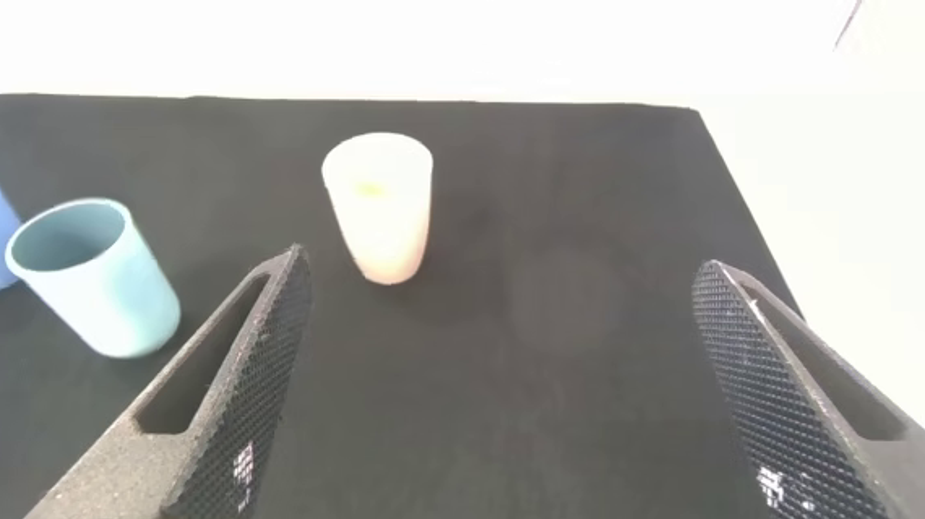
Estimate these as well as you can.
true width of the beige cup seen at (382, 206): 7.2 cm
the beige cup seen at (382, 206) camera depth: 37.1 cm
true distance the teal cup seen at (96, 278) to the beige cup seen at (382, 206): 18.7 cm
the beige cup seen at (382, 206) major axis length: 11.9 cm
